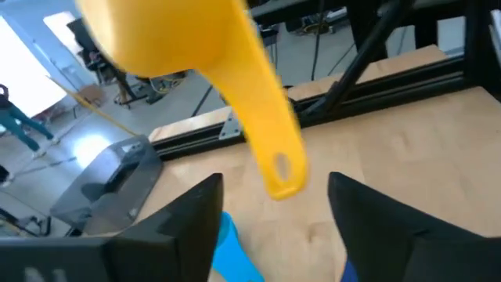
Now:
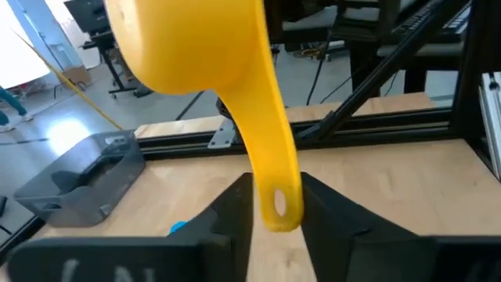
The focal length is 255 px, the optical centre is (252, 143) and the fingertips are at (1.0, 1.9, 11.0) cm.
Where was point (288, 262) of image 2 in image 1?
[309, 238]
